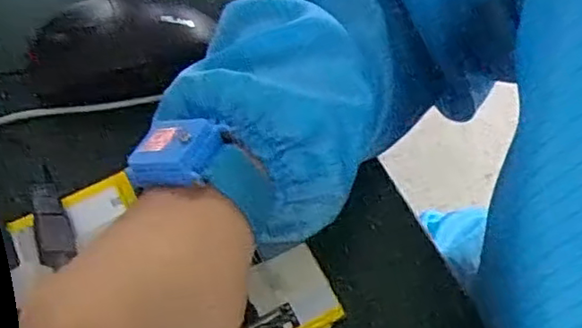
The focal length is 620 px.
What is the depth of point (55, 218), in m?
0.30
